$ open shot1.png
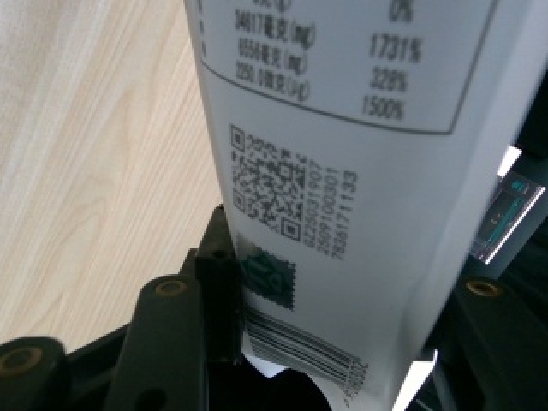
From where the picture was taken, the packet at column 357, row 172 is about 57 millimetres away.
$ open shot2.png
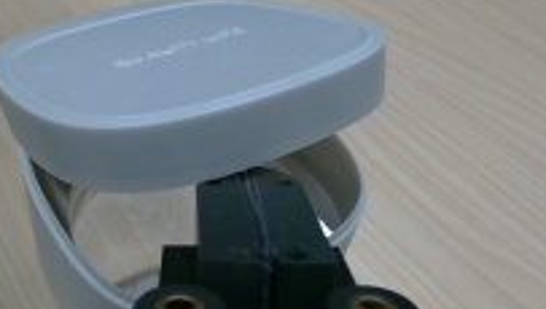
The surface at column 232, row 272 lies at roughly 78 millimetres from the camera.
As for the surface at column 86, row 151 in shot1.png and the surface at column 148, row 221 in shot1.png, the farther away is the surface at column 148, row 221 in shot1.png.
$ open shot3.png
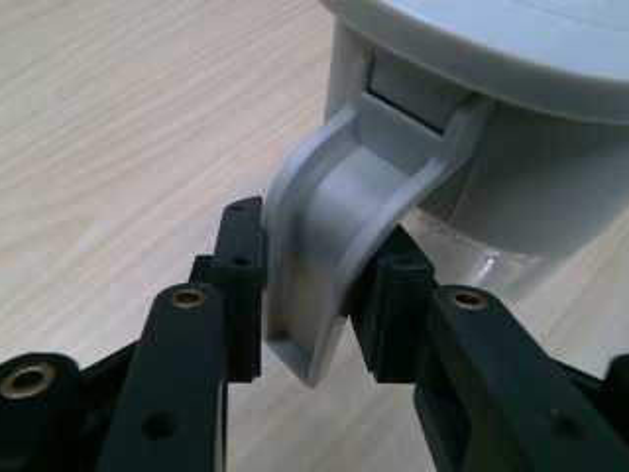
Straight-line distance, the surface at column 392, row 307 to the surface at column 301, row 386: 75 millimetres.
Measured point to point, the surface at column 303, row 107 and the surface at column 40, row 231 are 139 millimetres apart.
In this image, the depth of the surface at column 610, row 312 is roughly 168 millimetres.
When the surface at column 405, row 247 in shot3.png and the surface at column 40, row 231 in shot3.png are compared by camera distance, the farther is the surface at column 40, row 231 in shot3.png.
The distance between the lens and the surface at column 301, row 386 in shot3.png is 145 millimetres.
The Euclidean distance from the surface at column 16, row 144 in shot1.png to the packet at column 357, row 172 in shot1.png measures 187 millimetres.
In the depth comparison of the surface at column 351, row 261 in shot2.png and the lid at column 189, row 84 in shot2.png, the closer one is the lid at column 189, row 84 in shot2.png.
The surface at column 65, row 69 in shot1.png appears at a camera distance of 181 millimetres.
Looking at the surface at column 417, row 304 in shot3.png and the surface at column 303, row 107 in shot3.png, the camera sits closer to the surface at column 417, row 304 in shot3.png.
